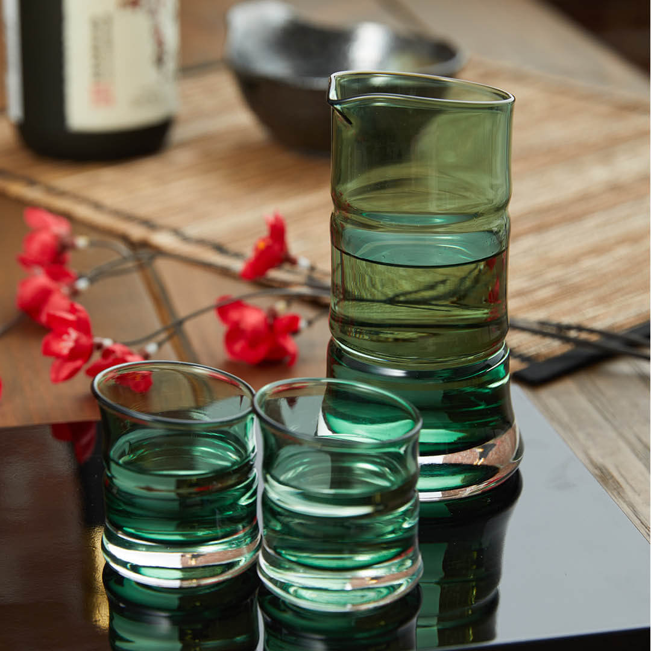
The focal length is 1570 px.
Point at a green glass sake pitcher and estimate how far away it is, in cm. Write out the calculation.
Location: (425, 263)
Opposite edges: (402, 75), (457, 495)
Span in the image = √((457 - 402)² + (495 - 75)²) = 424 px
True span ≈ 15.0 cm
Depth = focal length · true span / span in the image = 1570 · 15.0 / 424 = 55.5 cm
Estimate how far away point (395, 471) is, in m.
0.50
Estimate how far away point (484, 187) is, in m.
0.55
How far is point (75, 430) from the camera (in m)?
0.64
